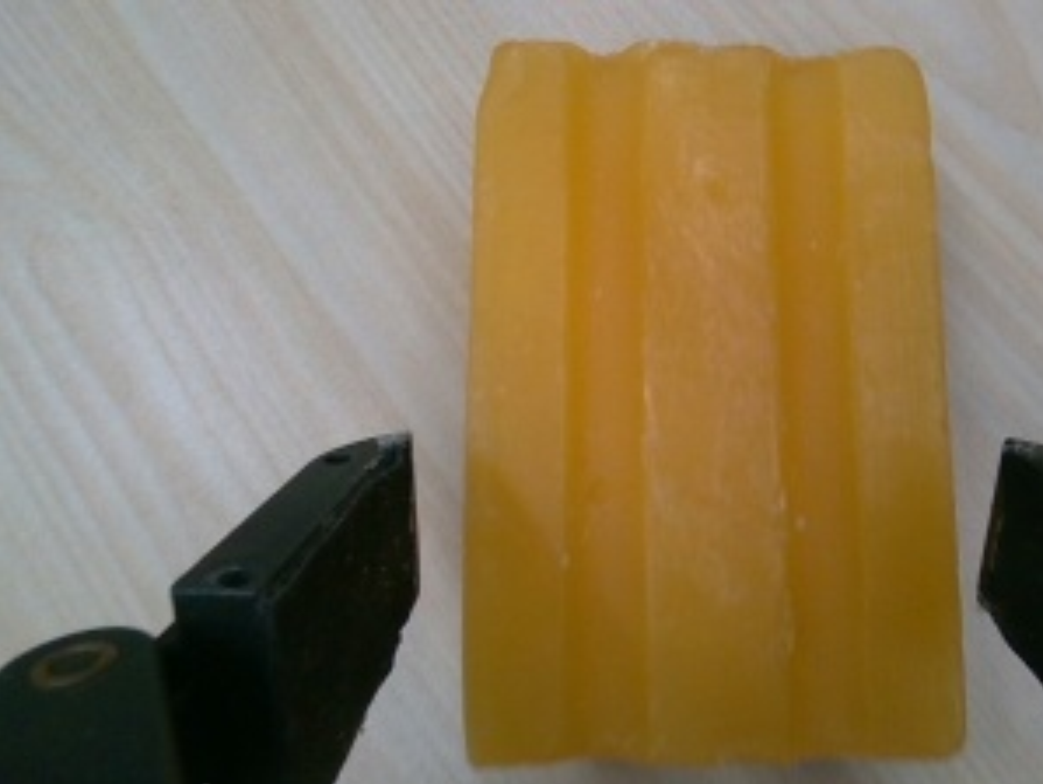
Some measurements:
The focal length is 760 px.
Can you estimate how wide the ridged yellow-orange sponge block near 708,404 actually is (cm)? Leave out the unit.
7.0

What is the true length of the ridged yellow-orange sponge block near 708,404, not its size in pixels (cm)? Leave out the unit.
10.7

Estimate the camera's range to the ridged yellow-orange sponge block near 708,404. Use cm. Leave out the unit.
11.1

